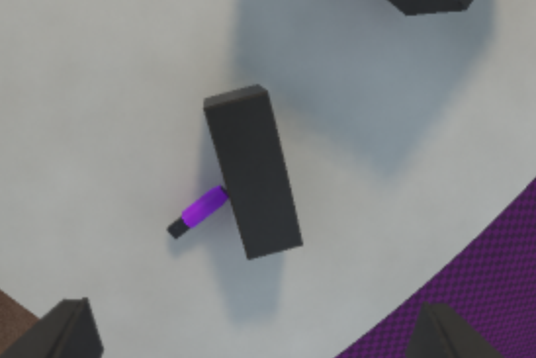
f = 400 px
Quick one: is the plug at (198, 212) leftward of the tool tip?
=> yes
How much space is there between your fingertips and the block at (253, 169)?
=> 11.0 cm
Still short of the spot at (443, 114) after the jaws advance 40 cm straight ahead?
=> no
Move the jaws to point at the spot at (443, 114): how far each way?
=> 11.4 cm right and 1.3 cm up
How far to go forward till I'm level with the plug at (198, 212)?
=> 13.2 cm
